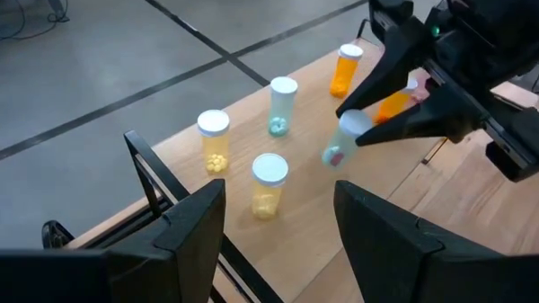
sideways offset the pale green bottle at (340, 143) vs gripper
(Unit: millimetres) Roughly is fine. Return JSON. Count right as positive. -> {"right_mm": 64}
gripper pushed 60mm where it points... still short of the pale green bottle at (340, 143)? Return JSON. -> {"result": true}
